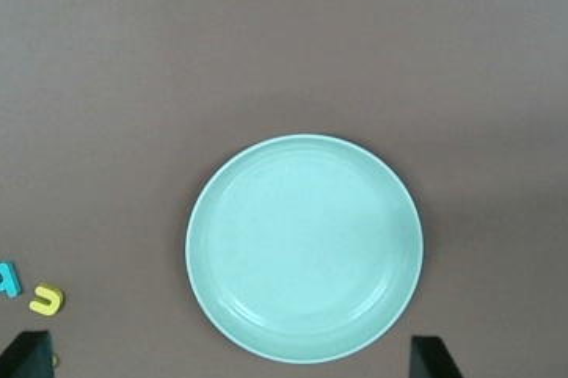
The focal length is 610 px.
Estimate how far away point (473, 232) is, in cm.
53.2
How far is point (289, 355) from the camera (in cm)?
52.2
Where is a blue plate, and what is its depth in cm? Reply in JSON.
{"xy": [306, 234], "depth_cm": 52.9}
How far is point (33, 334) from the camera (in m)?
0.146
